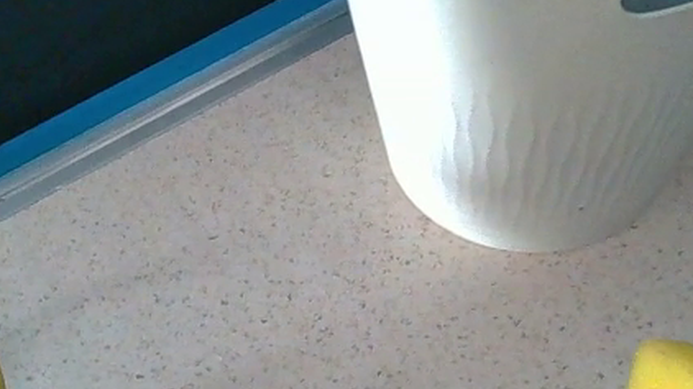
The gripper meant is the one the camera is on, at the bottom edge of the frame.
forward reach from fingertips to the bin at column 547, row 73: 213 millimetres
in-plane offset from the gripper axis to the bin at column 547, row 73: 111 millimetres to the right and 33 millimetres down
